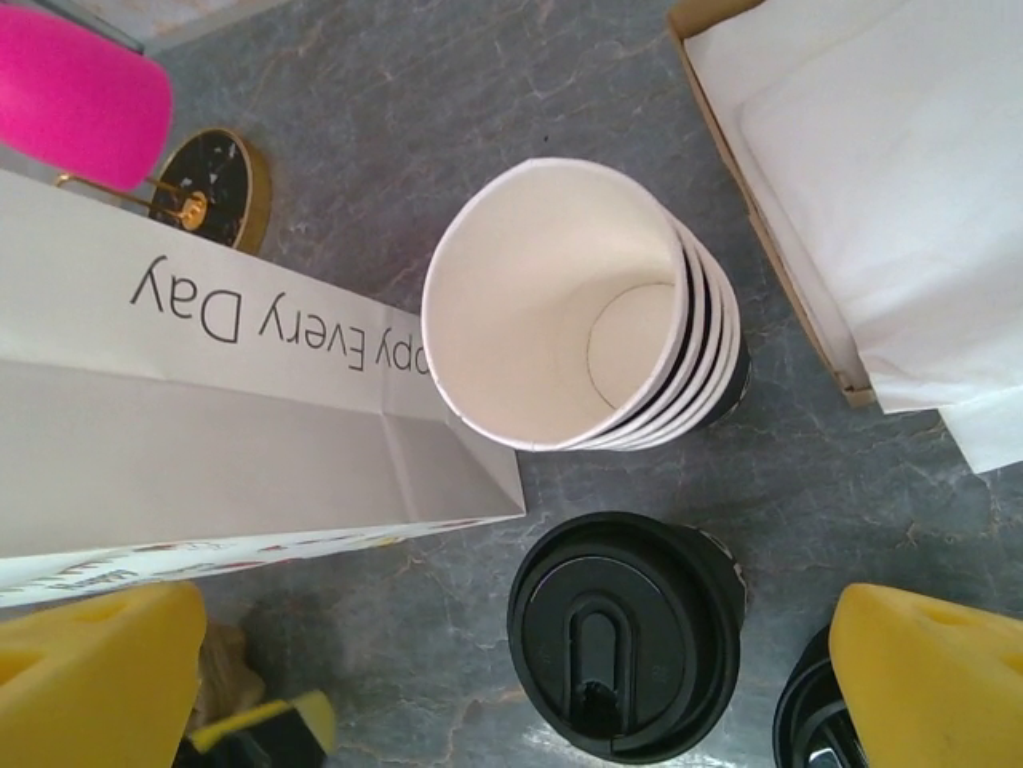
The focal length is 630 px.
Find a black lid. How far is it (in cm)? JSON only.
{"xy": [627, 632], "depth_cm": 21.5}
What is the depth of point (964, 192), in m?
0.262
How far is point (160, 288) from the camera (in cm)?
21.2
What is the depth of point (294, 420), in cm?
25.3
